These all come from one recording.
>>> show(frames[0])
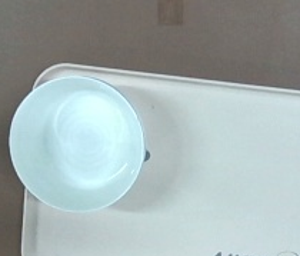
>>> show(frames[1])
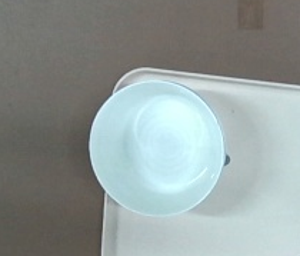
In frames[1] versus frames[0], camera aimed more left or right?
left

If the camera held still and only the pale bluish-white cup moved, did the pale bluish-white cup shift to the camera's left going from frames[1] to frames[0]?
yes

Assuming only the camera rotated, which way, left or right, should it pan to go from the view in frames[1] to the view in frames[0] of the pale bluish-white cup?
right

